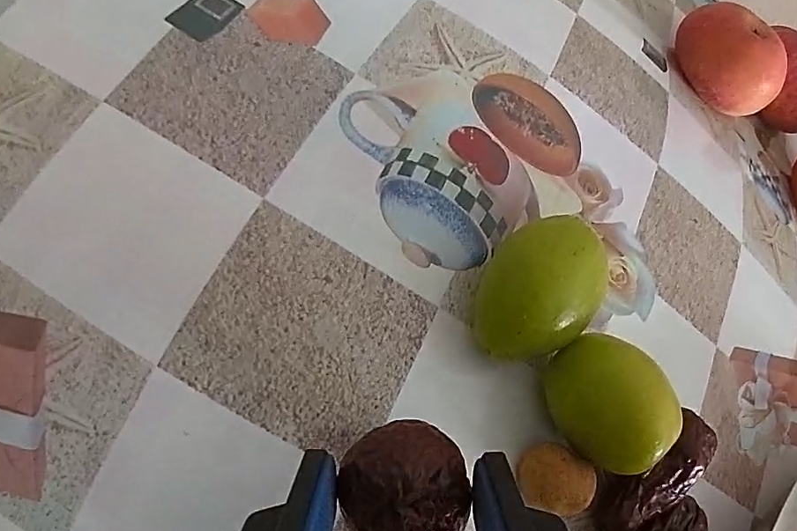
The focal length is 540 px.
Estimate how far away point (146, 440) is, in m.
0.135
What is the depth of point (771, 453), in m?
0.230
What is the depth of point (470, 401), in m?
0.173
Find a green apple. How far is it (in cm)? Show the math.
Position in the image: (537, 289)
Edge pixels: (490, 257), (589, 325)
Span in the image = sqrt((589 - 490)^2 + (325 - 257)^2) = 120 px
Real span ≈ 3.8 cm
Depth = focal length * real span / span in the image = 540 * 3.8 / 120 = 17.1 cm
